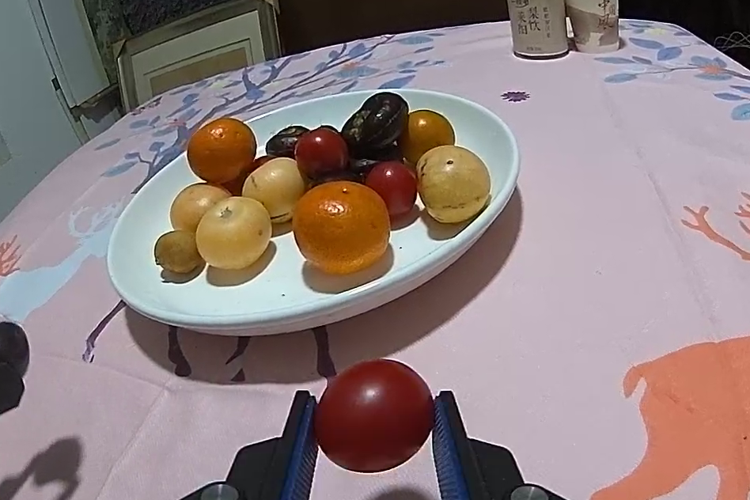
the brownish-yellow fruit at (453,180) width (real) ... 3.6 centimetres
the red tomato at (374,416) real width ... 3.0 centimetres
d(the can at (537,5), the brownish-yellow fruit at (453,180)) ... 34.6 centimetres
